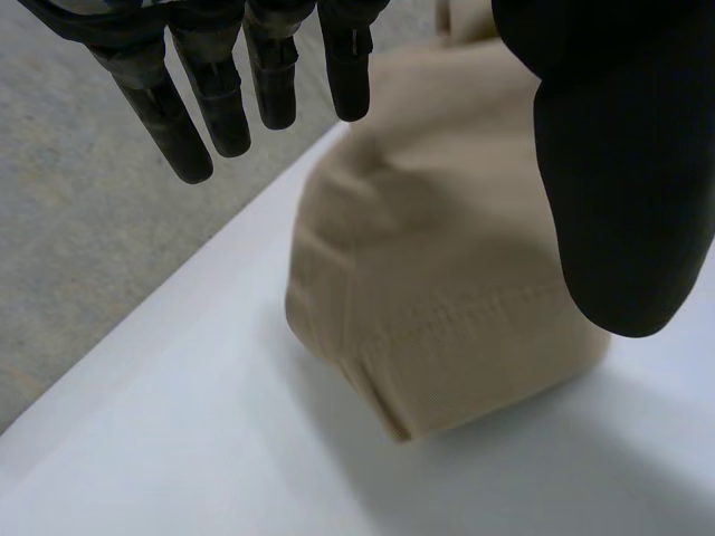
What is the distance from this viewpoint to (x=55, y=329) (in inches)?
18.55

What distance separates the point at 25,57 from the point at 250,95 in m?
0.21

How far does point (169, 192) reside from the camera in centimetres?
48.9

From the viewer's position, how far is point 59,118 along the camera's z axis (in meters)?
0.43

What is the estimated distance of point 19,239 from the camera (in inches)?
17.19

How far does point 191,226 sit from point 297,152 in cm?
15.6

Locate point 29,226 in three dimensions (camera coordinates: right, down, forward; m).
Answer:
(-0.332, -0.046, 0.438)

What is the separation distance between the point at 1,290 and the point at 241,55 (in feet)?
1.16

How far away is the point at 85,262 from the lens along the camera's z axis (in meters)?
0.47

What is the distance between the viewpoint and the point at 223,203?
0.52 metres

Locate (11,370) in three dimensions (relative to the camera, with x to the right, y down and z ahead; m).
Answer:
(-0.369, 0.105, 0.462)

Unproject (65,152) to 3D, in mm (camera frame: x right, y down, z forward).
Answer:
(-294, -120, 436)

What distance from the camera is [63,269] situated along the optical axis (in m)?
0.46

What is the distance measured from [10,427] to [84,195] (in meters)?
0.26

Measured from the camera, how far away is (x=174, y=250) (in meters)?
0.51

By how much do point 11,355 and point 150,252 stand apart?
6.86 inches

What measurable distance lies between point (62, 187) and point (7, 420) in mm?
260

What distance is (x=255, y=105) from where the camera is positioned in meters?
0.51
